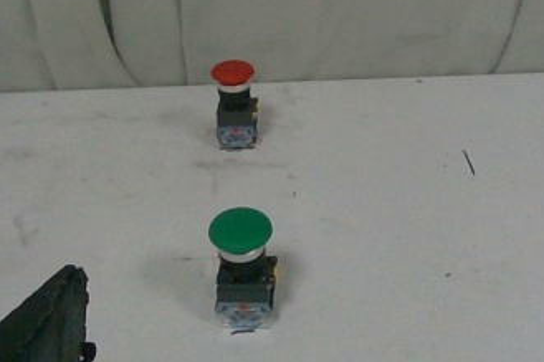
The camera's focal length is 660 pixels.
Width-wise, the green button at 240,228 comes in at 3.8 cm.
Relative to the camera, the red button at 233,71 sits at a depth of 58.0 cm.
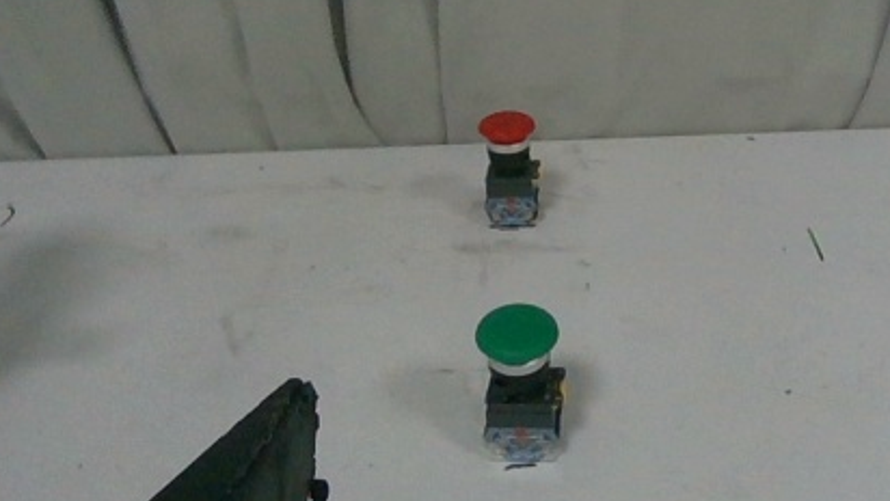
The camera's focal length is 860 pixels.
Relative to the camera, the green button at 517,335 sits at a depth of 40.0 cm.
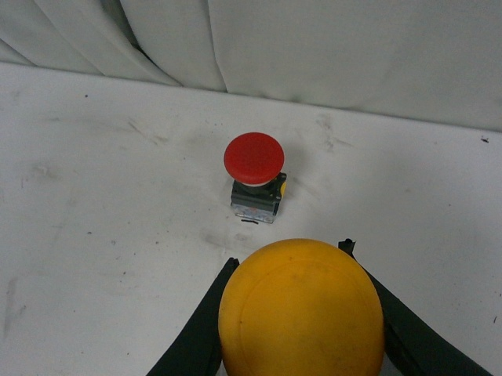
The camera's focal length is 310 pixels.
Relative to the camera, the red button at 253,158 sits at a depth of 19.8 cm.
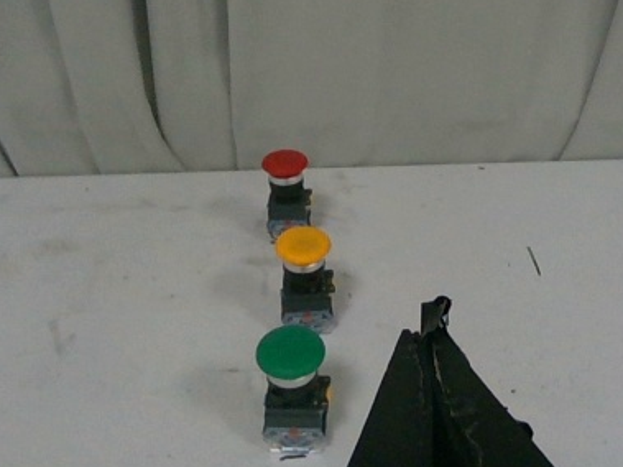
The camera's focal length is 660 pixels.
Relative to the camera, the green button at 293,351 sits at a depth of 36.6 cm.
